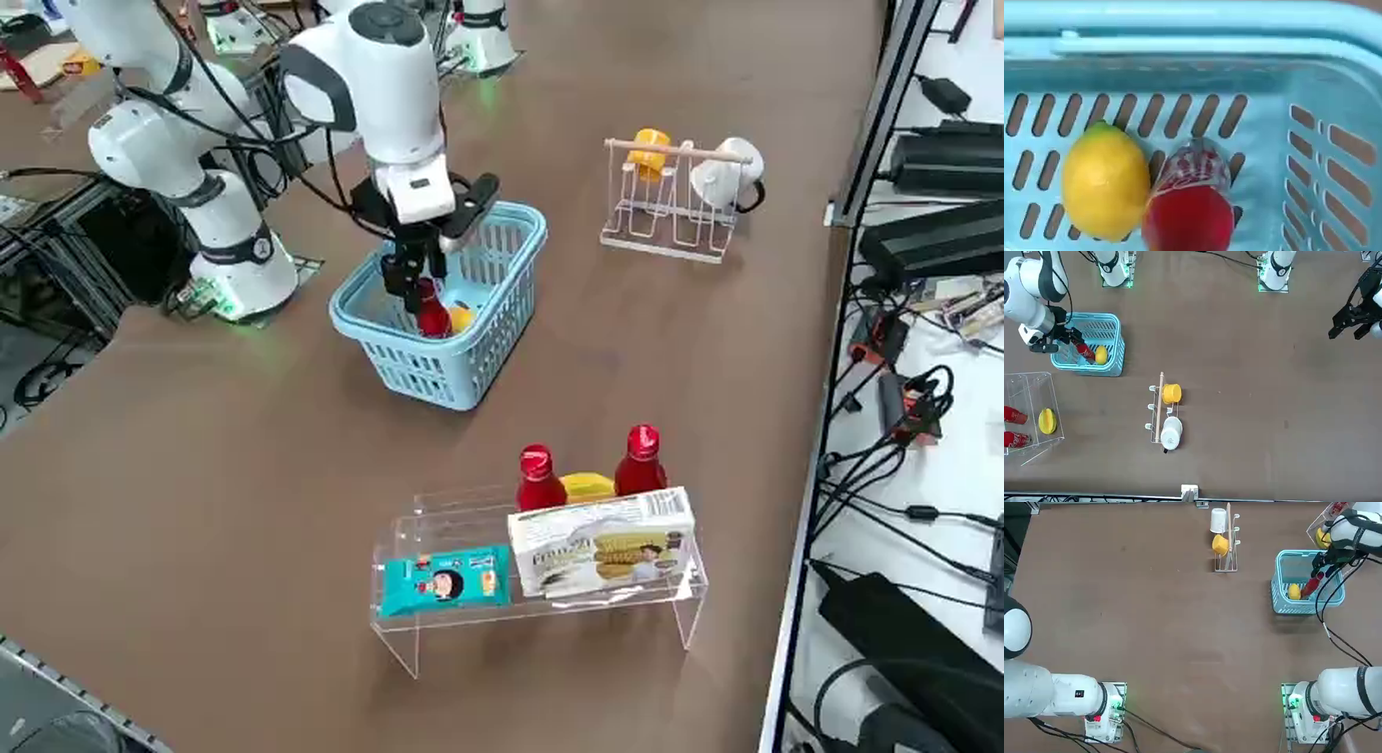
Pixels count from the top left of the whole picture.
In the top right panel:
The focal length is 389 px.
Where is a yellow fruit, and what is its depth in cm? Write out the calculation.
Pixel: (1106, 182)
Edges: (1093, 237), (1117, 129)
Size in the image = √((1117 - 1093)² + (237 - 129)²) = 111 px
Real size ≈ 8.2 cm
Depth = focal length · real size / size in the image = 389 · 8.2 / 111 = 28.7 cm
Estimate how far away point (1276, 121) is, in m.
0.307
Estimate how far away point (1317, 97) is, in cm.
22.5
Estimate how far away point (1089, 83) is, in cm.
30.5
